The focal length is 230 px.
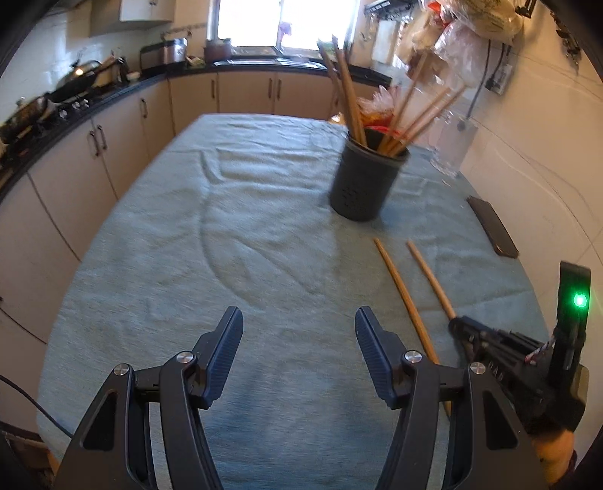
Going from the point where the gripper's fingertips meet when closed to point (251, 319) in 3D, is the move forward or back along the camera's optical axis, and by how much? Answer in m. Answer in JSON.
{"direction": "forward", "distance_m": 0.058}

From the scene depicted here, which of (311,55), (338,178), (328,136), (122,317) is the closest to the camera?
(122,317)

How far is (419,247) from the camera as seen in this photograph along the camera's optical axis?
0.911 feet

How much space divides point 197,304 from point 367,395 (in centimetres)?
16.5

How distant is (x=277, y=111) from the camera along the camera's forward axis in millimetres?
1289

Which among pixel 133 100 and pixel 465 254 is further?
pixel 133 100

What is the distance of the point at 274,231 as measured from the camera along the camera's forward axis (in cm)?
25.9

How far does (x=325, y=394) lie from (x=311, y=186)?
26.6 centimetres

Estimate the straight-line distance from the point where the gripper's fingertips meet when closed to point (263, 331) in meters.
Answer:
0.069

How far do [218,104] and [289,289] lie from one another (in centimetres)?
150.6

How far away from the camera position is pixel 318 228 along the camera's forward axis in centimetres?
27.1

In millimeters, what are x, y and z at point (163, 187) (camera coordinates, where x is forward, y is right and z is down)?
(284, -196, -91)

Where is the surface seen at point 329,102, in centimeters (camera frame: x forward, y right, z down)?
(123.6, 18.5, -93.7)

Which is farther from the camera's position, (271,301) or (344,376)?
(271,301)

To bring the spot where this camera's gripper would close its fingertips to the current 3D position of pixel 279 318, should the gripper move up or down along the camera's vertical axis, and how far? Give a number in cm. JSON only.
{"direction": "down", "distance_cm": 2.3}

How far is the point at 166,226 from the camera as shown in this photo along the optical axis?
0.239 m

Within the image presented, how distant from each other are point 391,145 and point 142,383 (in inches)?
12.29

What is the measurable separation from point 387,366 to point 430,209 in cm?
34.8

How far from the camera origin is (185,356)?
2.86 inches

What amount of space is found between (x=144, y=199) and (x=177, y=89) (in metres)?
1.415

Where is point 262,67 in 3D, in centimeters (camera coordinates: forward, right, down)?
(105.2, -22.5, -109.7)

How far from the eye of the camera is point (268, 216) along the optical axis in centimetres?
27.2

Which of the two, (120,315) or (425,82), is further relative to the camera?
(425,82)

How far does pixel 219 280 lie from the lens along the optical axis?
208mm

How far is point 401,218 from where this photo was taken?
310mm

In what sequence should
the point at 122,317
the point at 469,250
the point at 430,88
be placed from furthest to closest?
the point at 430,88
the point at 469,250
the point at 122,317

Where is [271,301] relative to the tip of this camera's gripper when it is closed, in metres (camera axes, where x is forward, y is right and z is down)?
(0.073, -0.025, 0.010)
